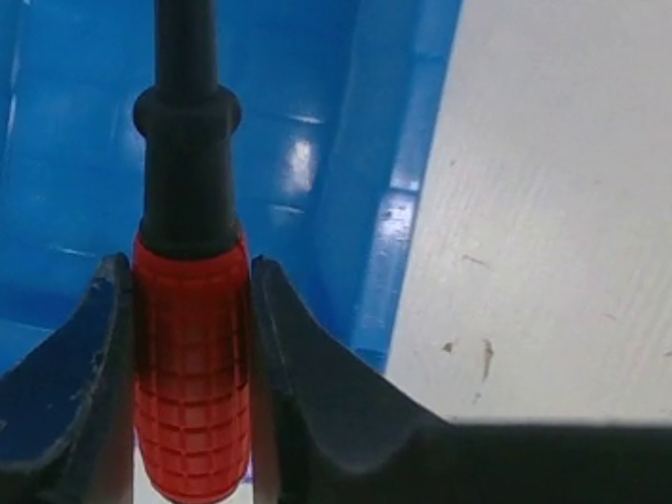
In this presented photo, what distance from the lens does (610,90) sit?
1.071 ft

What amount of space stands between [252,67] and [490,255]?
0.118 meters

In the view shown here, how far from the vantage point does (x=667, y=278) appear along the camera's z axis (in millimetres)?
344

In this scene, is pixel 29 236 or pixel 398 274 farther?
pixel 29 236

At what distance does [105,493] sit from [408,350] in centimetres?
26.7

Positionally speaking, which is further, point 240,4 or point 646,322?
point 646,322

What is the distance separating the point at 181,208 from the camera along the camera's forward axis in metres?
0.119

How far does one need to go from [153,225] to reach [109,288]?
12 millimetres

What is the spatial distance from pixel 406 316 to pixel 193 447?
204mm

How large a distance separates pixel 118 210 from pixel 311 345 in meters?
0.231

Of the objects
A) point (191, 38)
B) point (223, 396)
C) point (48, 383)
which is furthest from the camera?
point (223, 396)

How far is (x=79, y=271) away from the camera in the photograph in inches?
12.58

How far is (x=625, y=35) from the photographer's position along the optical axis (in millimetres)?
323

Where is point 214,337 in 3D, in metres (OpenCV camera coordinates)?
(-0.019, 0.013, 0.130)

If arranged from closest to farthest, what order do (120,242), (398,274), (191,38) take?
(191,38) < (398,274) < (120,242)

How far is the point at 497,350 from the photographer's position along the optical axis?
1.127 feet

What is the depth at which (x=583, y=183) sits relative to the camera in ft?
1.092

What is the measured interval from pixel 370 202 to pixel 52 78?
0.487 ft

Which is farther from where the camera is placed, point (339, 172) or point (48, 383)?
point (339, 172)

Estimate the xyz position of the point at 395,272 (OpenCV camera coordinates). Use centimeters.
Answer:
(1.5, 0.5, 22.4)

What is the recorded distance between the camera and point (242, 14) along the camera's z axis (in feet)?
1.005

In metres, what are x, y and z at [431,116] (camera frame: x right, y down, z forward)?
(0.024, -0.035, 0.217)

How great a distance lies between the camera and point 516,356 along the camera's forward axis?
34.5cm
